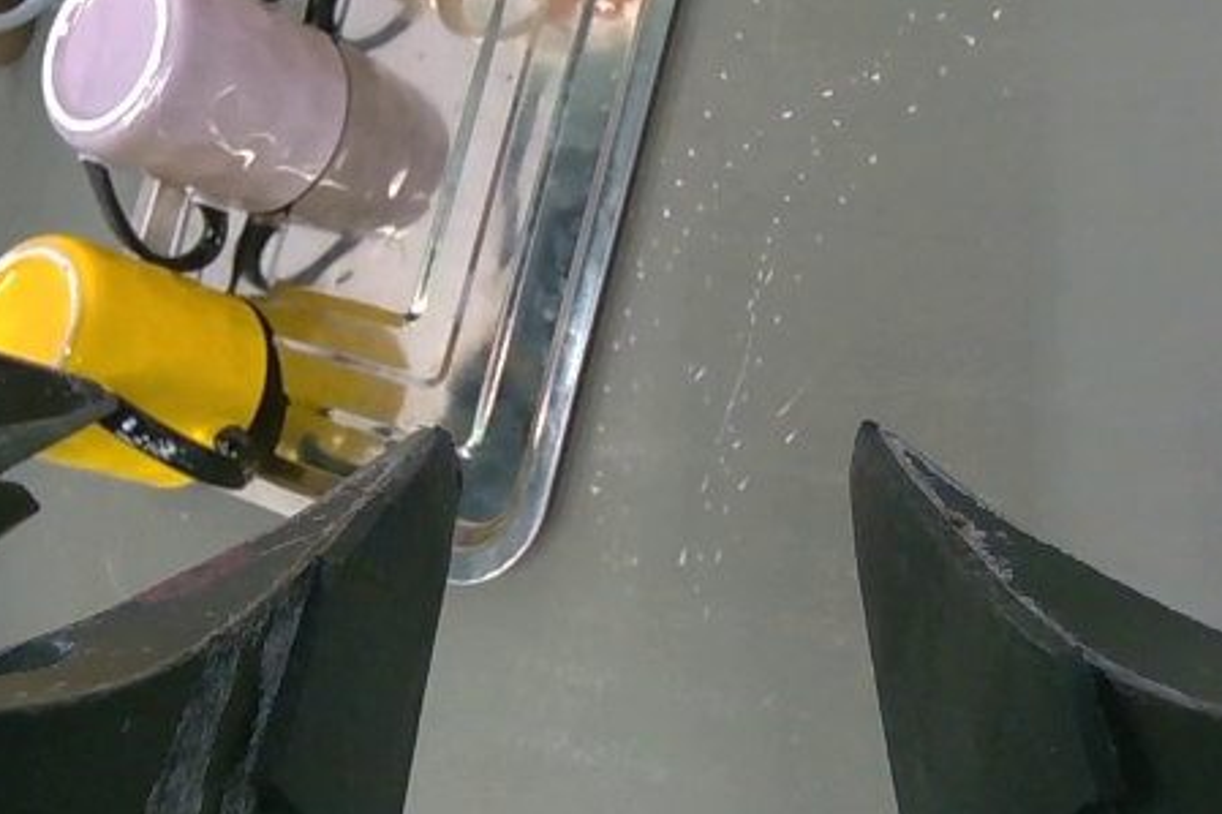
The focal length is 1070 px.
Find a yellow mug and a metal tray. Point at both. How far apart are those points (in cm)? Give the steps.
Yellow mug: at (170, 344), depth ≈ 41.0 cm
Metal tray: at (453, 317), depth ≈ 42.1 cm
Offset across the image ≈ 10.8 cm
Depth offset = 42.1 - 41.0 = 1.1 cm
Straight-line distance = sqrt(offset across the image^2 + depth offset^2) = sqrt(10.8^2 + 1.1^2) = 10.9 cm
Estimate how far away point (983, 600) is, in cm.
8.9
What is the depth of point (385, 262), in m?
0.441
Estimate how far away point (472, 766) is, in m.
0.384
